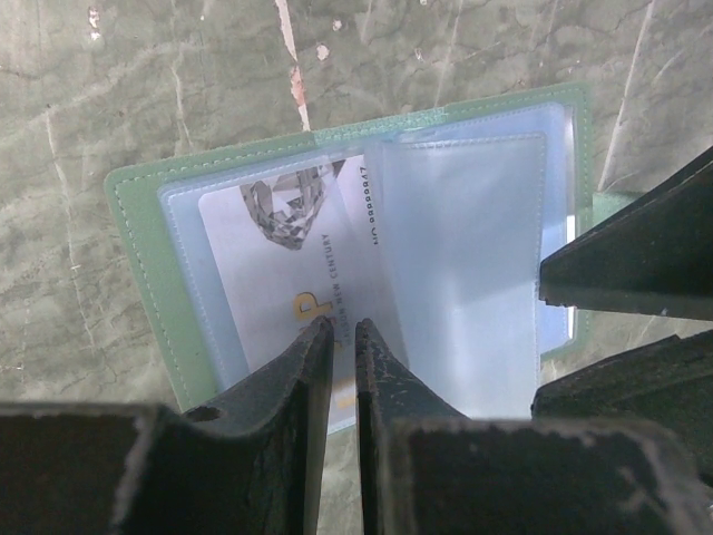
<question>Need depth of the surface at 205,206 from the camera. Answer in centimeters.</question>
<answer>13.8 cm</answer>
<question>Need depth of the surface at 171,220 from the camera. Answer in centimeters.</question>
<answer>13.8 cm</answer>
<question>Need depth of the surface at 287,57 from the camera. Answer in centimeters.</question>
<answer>13.8 cm</answer>
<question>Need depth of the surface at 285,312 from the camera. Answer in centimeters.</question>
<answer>15.2 cm</answer>
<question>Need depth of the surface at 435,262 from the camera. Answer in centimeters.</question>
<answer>16.0 cm</answer>
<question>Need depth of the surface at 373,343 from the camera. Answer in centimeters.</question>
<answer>11.7 cm</answer>
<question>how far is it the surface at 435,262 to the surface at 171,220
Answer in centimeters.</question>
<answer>8.3 cm</answer>
